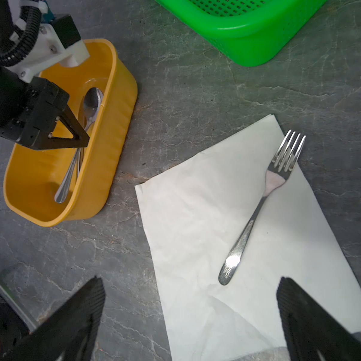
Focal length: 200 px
Input: How much approach distance remains between the fingertips and the fork at 257,212? Use a full sentence.
Output: Looking down the gripper's axis, the fingertips are behind the fork at 257,212 by 111 mm.
Input: Is the fork at 257,212 right of the gripper or left of it? Use a full sentence.
Output: Relative to my fingers, the fork at 257,212 is on my right.
Input: If we only count the gripper's forward direction, how far is the paper napkin at 195,219 from the fingertips? Use a full sentence.
Output: The along-axis distance from the fingertips to the paper napkin at 195,219 works out to 131 mm.
Input: For the paper napkin at 195,219, what's the left/right correction for the gripper? Use a full sentence.
Output: I need to move sideways to line up with the paper napkin at 195,219, and the move is 10 mm right.
